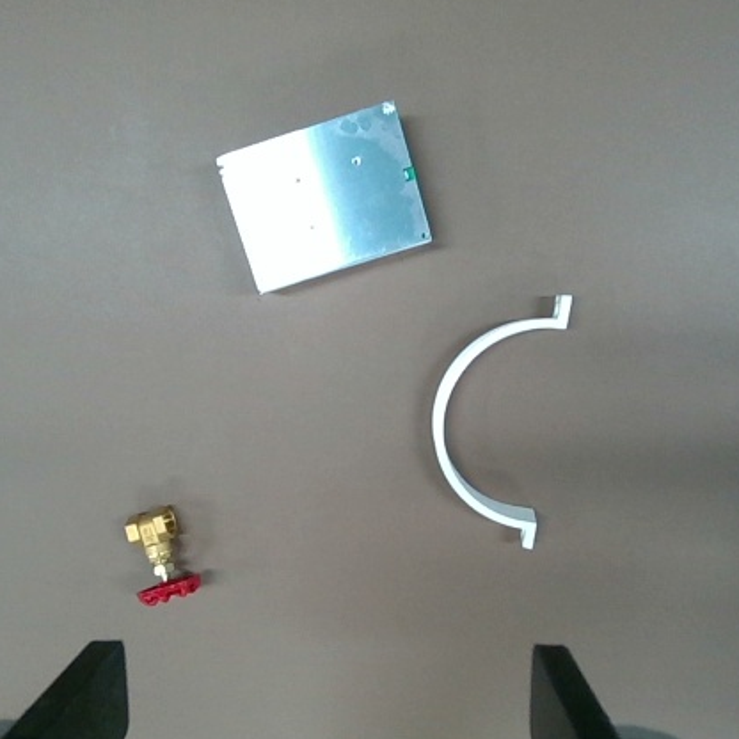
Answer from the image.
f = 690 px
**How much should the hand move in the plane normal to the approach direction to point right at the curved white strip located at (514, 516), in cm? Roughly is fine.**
right by 12 cm, down by 5 cm

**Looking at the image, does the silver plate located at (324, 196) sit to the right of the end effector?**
no

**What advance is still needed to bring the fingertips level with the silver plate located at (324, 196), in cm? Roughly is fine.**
34 cm

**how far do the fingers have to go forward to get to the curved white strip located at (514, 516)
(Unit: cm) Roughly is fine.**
38 cm

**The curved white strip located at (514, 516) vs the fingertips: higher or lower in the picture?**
higher

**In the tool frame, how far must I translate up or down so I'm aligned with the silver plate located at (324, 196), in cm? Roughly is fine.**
up by 19 cm

